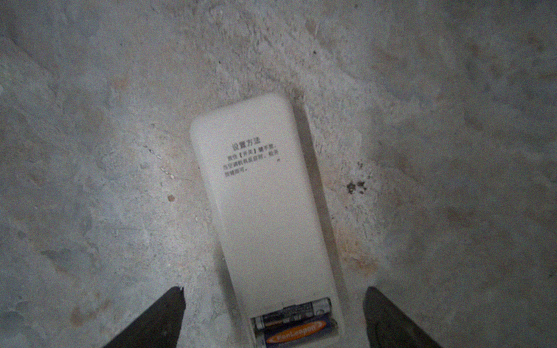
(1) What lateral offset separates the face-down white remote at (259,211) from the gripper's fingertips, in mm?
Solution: left: 4 mm
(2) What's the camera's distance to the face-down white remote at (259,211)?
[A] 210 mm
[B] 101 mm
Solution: [B]
